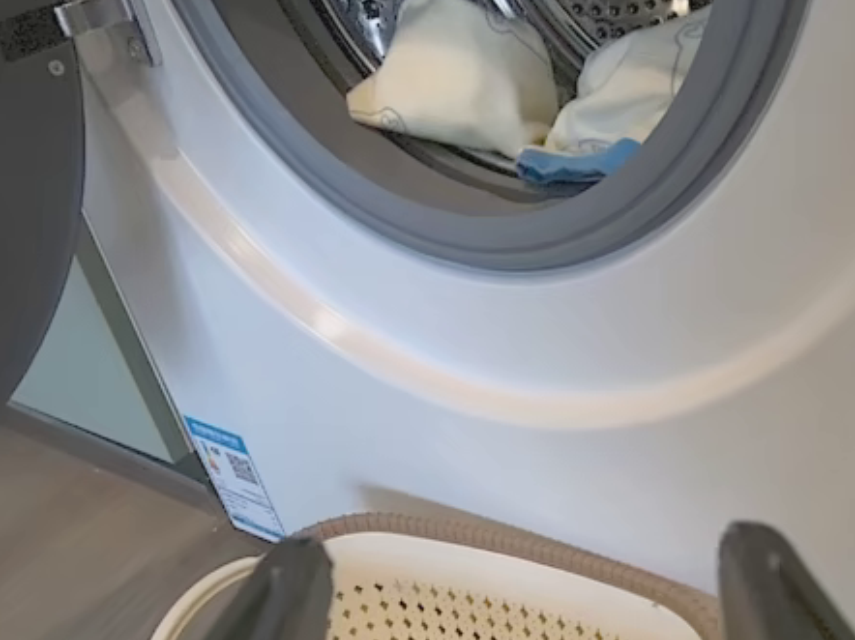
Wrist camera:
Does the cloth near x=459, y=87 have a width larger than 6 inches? no
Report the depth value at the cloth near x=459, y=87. About 20.1 inches.
